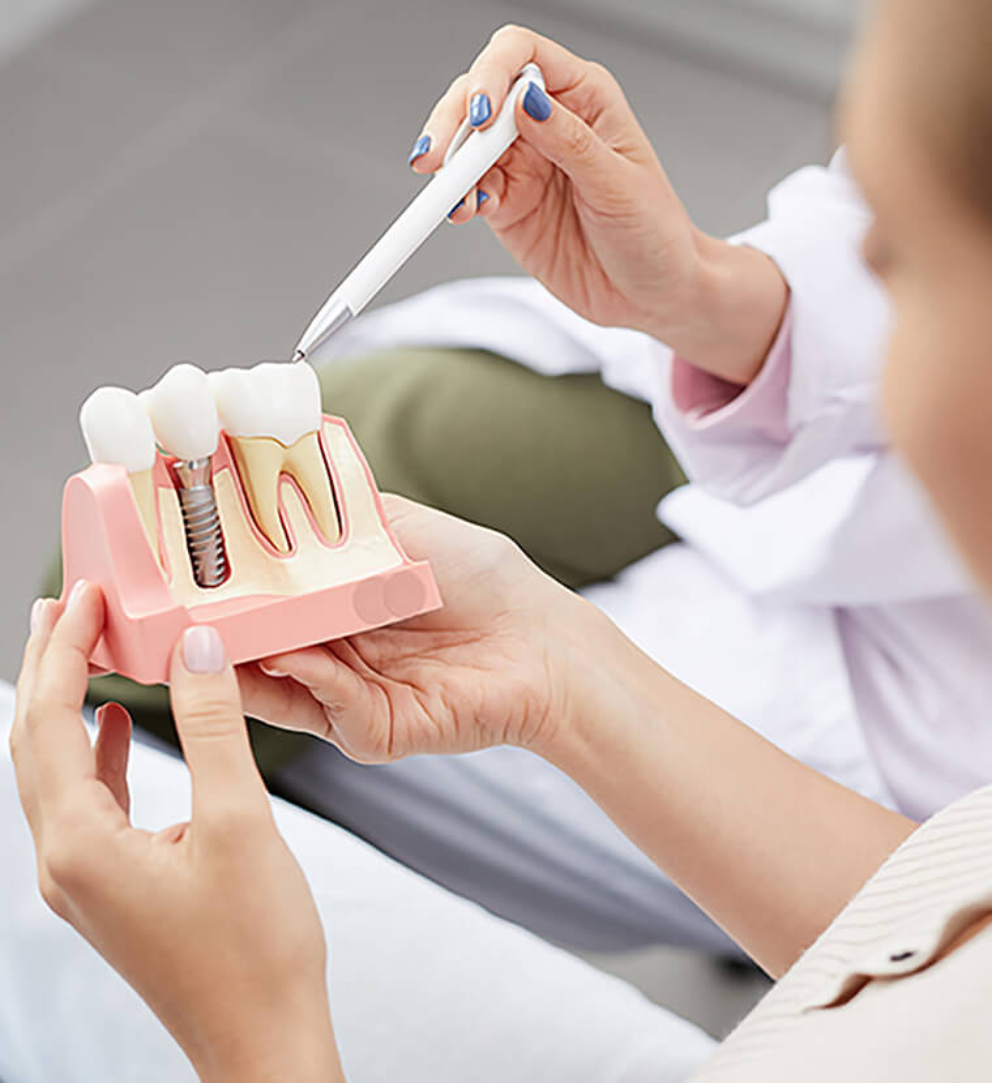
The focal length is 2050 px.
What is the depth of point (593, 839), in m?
0.941
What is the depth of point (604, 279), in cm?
85.7
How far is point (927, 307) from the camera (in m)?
0.495
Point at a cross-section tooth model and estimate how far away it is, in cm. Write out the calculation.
Location: (230, 519)
Opposite edges: (71, 478), (431, 577)
Span in the image = √((431 - 71)² + (577 - 478)²) = 373 px
Real span ≈ 13.1 cm
Depth = focal length × real span / span in the image = 2050 × 13.1 / 373 = 72.0 cm
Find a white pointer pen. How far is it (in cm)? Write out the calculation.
Location: (419, 215)
Opposite edges: (296, 359), (539, 69)
Span in the image = √((539 - 296)² + (359 - 69)²) = 378 px
Real span ≈ 13.7 cm
Depth = focal length × real span / span in the image = 2050 × 13.7 / 378 = 74.3 cm
